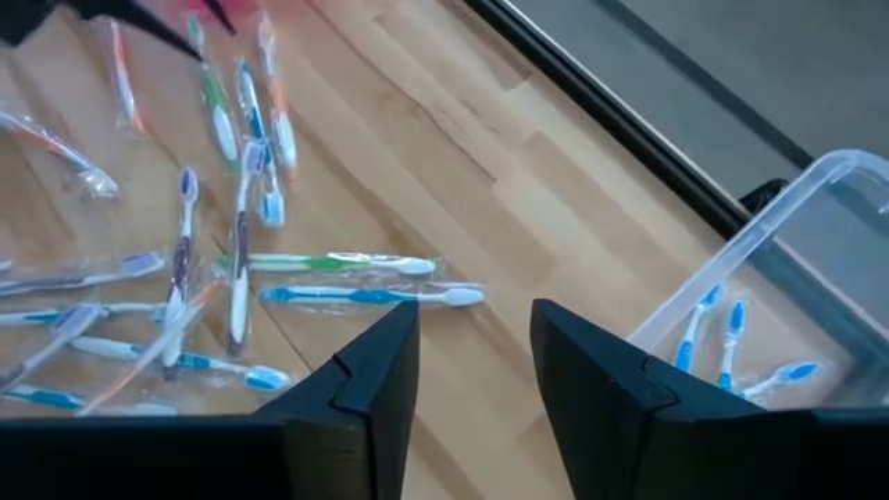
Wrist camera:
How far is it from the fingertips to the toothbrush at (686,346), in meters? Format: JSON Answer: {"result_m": 0.332}
